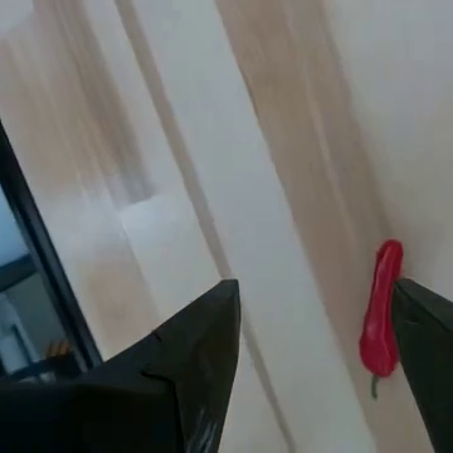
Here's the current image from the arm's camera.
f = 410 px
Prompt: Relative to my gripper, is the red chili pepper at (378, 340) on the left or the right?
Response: right

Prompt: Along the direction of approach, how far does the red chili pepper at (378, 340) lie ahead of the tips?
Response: 3.7cm

